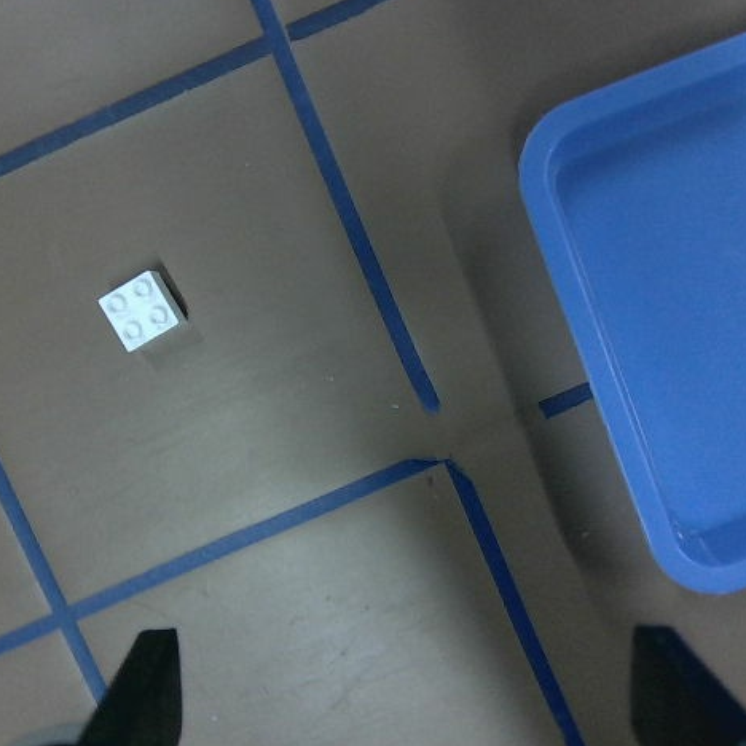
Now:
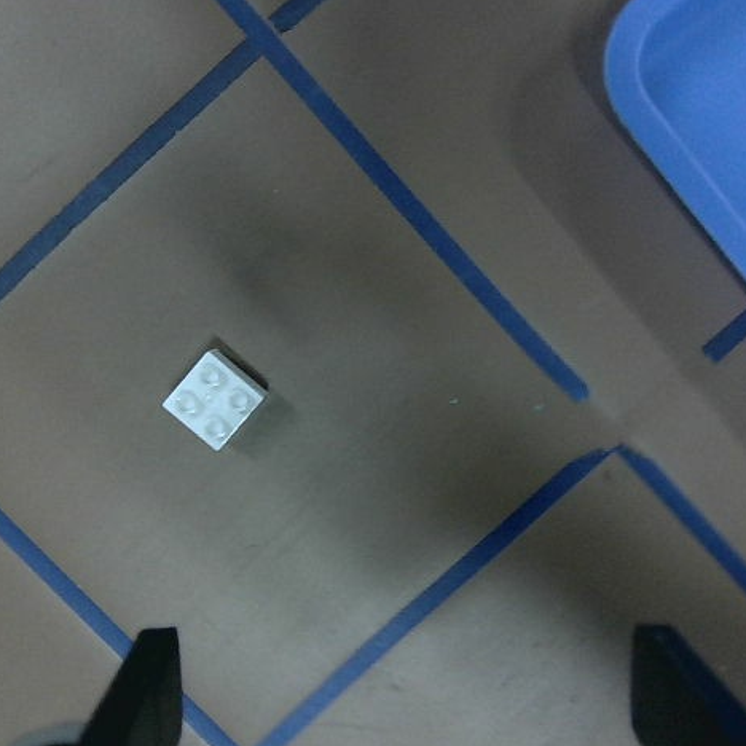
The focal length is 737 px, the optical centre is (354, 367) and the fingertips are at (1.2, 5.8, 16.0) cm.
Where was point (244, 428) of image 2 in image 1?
[156, 341]
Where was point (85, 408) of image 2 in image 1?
[36, 283]
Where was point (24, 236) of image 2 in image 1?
[38, 132]
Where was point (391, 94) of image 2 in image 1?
[362, 118]
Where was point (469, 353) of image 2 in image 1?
[356, 344]
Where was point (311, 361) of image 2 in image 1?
[229, 307]
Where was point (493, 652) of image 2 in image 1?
[292, 592]
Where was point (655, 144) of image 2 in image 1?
[544, 228]
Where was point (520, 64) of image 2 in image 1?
[468, 128]
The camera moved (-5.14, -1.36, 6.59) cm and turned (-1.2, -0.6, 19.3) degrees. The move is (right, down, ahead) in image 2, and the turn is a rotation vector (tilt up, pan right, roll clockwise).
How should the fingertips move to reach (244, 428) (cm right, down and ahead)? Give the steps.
Match in image 1: (156, 341)
Lens distortion: small
With the camera's turn undone = (156, 341) rotated by (1.2, 0.6, -19.3) degrees = (164, 391)
Parallax in x = 164 - 244 = -80 px
Pixels from centre = 164 - 354 = -190 px
Depth = (focal length * move right - pixels from centre * move ahead) / parallax = (737 * (-5.14) - (-190) * 6.59) / (-80) = (-3788.18 - (-1252.1)) / (-80) = -2536.08 / (-80) = 31.7 cm
Right of the camera = (x - centre x) * depth / focal length = (244 - 354) * 31.7 / 737 = -4.7 cm
Down from the camera = (y - centre y) * depth / focal length = (428 - 367) * 31.7 / 737 = 2.6 cm
From the fingertips = (right, down, depth) - fingertips = (-4.7, 2.6, 31.7) - (1.2, 5.8, 16.0) = (-5.9, -3.2, 15.7) cm
Between the fingers? no
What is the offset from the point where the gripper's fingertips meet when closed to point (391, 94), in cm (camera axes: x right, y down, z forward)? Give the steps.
Match in image 1: (362, 118)
Lens distortion: small
With the camera's turn undone = (362, 118) rotated by (1.2, 0.6, -19.3) degrees = (284, 111)
Parallax in x = 284 - 391 = -107 px
Pixels from centre = 284 - 354 = -70 px
Depth = (focal length * move right - pixels from centre * move ahead) / parallax = (737 * (-5.14) - (-70) * 6.59) / (-107) = (-3788.18 - (-461.3)) / (-107) = -3326.88 / (-107) = 31.1 cm
Right of the camera = (x - centre x) * depth / focal length = (391 - 354) * 31.1 / 737 = 1.6 cm
Down from the camera = (y - centre y) * depth / focal length = (94 - 367) * 31.1 / 737 = -11.5 cm
From the fingertips = (right, down, depth) - fingertips = (1.6, -11.5, 31.1) - (1.2, 5.8, 16.0) = (0.4, -17.3, 15.1) cm
Between the fingers? no
